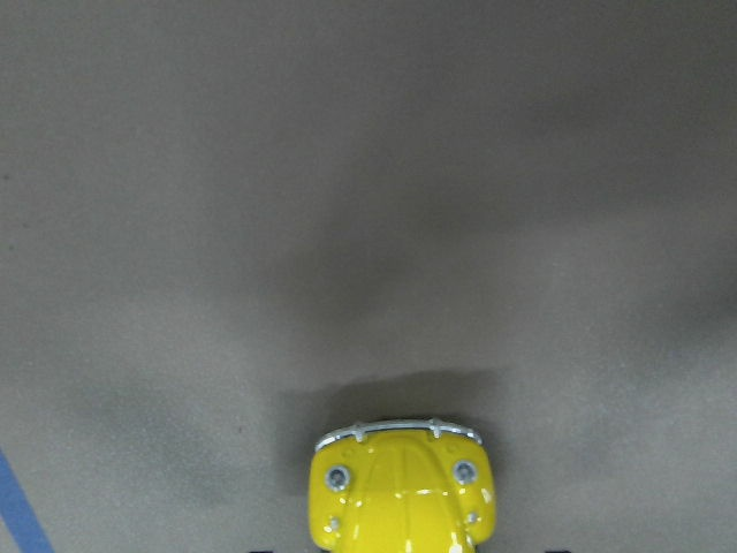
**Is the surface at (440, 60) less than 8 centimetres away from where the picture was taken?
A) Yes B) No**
B)

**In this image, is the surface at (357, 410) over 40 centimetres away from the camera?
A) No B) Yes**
A)

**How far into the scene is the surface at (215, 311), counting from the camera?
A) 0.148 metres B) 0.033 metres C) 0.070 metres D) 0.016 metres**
A)

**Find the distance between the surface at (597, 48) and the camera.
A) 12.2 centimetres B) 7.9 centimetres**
A)

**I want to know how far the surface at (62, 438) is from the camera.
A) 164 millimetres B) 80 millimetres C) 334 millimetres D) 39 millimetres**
A)

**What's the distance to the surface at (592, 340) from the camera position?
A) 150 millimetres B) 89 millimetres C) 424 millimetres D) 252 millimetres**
A)

